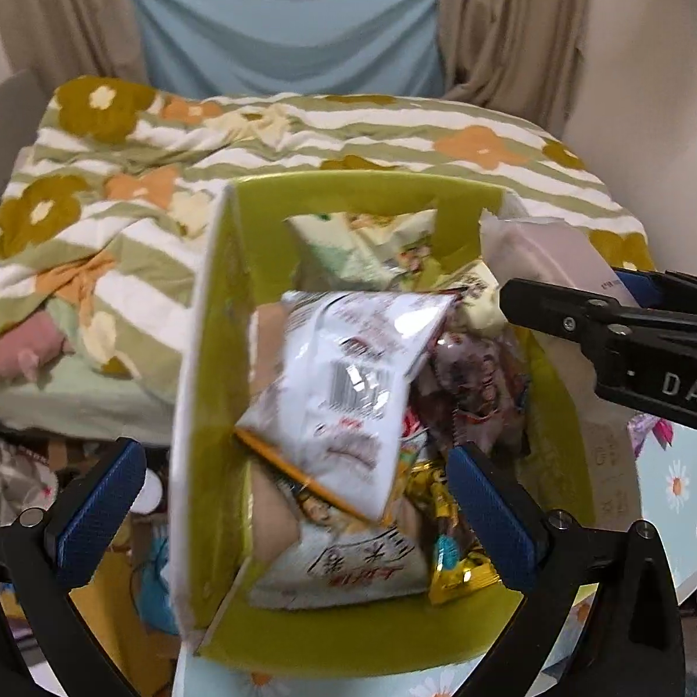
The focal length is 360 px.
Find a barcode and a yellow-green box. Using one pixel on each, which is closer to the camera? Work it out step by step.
Barcode: at (346, 391), depth ≈ 15.9 cm
Yellow-green box: at (207, 345), depth ≈ 19.7 cm
Compare the depths: 15.9 < 19.7
Closer to the camera: barcode
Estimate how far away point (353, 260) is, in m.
0.250
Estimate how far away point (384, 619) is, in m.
0.150
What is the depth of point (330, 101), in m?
0.936
